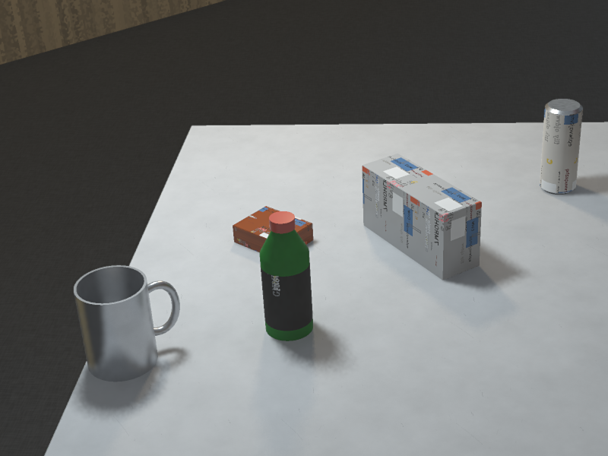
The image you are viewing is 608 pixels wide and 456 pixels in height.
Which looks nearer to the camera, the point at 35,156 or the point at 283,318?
the point at 283,318

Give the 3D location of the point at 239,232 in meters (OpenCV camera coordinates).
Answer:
(-0.090, 0.006, 1.454)

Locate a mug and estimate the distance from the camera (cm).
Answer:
(120, 323), 117.0 cm

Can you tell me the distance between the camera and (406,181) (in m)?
1.397

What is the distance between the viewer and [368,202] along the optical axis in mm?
1462

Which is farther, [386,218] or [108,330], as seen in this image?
[386,218]

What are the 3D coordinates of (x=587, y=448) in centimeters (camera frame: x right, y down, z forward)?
(29.0, 22.6, 107.1)

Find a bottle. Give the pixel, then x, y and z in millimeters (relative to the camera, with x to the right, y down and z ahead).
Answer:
(286, 280), at (-21, 62, 1217)

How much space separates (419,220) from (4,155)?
7.837ft

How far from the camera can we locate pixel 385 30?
170.47 inches

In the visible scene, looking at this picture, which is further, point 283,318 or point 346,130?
point 346,130

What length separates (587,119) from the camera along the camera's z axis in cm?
346.4

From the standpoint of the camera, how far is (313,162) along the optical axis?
168.2 centimetres

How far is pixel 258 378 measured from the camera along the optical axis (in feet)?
3.933

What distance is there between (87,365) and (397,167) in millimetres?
498

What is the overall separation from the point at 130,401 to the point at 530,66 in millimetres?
3026

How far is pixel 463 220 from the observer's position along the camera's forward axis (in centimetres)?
133.3

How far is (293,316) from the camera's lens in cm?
124.3

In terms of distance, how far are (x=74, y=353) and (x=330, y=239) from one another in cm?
118.7
